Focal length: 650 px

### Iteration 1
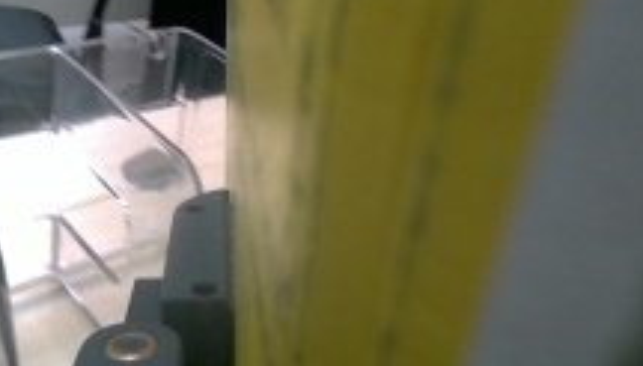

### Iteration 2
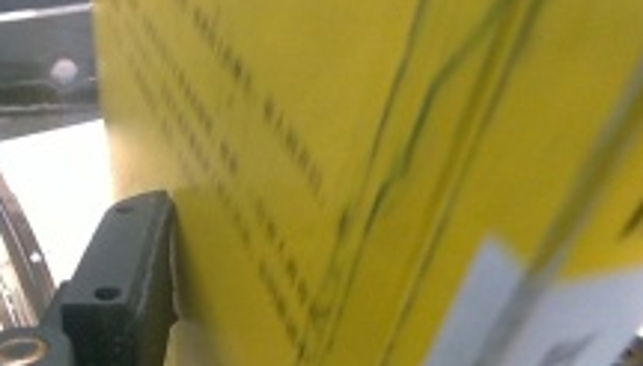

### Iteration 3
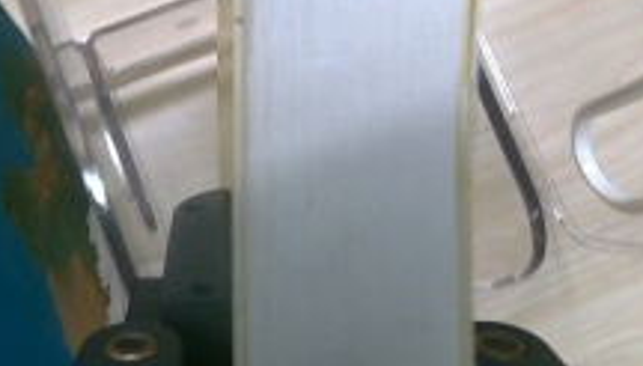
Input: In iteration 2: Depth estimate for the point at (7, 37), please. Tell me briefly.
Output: The camera is 7.5 inches from the point at (7, 37).
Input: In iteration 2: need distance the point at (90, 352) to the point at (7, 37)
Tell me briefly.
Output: Roughly 6.0 inches in a straight line.
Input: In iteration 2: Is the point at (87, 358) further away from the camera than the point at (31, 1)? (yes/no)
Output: No
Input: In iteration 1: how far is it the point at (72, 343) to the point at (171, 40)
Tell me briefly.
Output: My estimate is 6.8 inches.
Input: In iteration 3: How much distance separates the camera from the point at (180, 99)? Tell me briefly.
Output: Looks like 10.6 inches.
